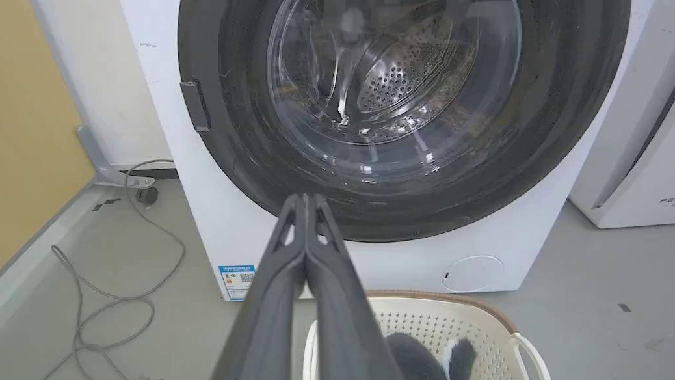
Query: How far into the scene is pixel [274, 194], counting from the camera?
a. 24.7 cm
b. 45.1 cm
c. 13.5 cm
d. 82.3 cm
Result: b
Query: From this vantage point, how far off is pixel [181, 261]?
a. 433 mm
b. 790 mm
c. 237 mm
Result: b
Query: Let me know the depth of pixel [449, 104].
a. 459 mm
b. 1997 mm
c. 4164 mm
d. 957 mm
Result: a
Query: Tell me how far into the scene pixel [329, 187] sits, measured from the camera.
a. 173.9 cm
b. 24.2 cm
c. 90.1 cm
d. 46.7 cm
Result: d
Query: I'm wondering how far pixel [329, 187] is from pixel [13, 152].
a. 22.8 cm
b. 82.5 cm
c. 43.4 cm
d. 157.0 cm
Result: b
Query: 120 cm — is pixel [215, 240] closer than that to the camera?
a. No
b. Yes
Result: b
